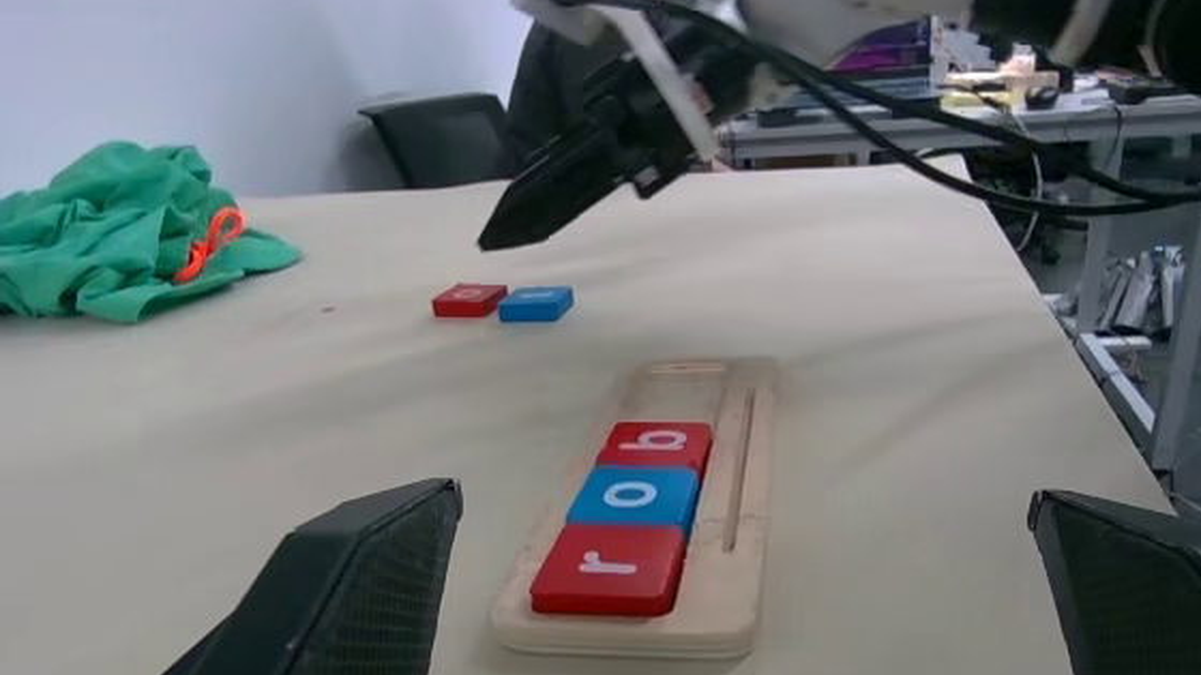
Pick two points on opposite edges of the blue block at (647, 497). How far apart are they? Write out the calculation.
True size ≈ 3.0 cm
Edges: (581, 492), (695, 501)
Size in the image = sqrt((695 - 581)^2 + (501 - 492)^2) = 114 px
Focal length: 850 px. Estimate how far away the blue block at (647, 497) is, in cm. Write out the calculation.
Distance from the camera = focal length * true size / size in the image = 850 * 3.0 / 114 = 22.4 cm
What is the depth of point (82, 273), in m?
0.457
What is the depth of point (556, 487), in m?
0.249
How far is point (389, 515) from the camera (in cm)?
8.1
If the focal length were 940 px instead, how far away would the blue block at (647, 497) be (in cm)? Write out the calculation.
Distance from the camera = focal length * true size / size in the image = 940 * 3.0 / 114 = 24.7 cm
